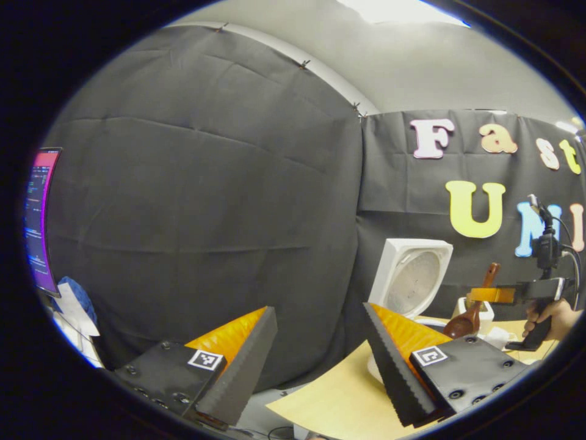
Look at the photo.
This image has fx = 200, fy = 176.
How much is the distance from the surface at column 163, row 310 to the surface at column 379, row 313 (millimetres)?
637 millimetres.

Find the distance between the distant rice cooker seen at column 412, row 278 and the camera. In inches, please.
16.4 inches.

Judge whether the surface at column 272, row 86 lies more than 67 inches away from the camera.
Nope.

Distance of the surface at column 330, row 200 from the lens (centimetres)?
101.5 centimetres.

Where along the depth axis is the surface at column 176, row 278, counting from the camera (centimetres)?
50.1 centimetres.

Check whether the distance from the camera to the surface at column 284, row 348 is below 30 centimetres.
Nope.

